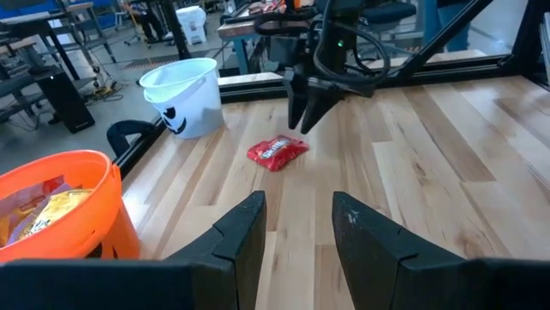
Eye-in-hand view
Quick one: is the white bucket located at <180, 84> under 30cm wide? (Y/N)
Y.
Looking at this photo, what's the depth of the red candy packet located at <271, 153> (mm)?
436mm.
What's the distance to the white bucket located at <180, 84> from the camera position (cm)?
47.0cm.
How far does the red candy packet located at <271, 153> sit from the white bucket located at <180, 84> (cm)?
19.7cm.
